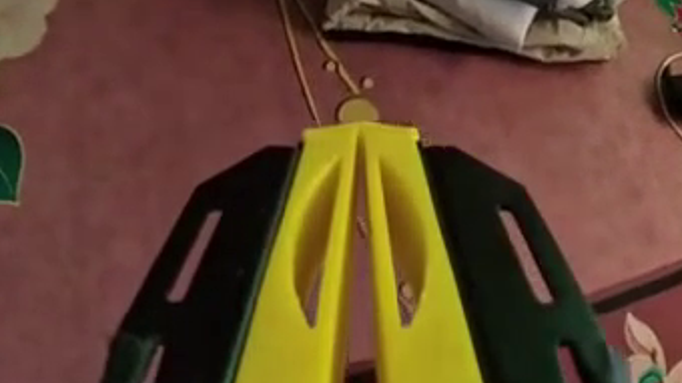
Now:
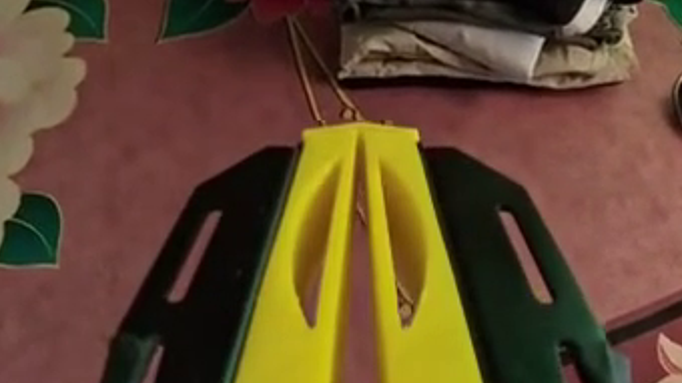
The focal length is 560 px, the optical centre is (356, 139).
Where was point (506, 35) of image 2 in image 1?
[500, 1]
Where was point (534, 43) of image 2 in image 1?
[527, 12]
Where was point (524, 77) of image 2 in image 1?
[513, 45]
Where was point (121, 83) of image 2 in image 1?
[93, 15]
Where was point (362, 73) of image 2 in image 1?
[348, 25]
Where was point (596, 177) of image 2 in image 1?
[575, 152]
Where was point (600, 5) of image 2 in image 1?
out of view
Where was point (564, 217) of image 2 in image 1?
[542, 189]
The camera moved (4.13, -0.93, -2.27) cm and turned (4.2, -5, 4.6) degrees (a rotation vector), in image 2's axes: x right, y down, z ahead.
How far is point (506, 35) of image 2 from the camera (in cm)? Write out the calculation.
Same point in image 1: (500, 1)
Lens distortion: small
Without the rotation = (500, 1) rotated by (-4.2, 5, -4.6) degrees = (540, 28)
Disparity in x = 540 - 506 = 34 px
Pixels from centre = 540 - 356 = 184 px
Depth = (focal length * move right - pixels from centre * move ahead) / disparity = (560 * 4.13 - 184 * (-2.27)) / 34 = (2312.8 - (-417.68)) / 34 = 2730.48 / 34 = 80.3 cm
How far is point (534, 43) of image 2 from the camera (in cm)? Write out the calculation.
Same point in image 1: (527, 12)
Lens distortion: too large to triangulate
Depth: about 79.2 cm
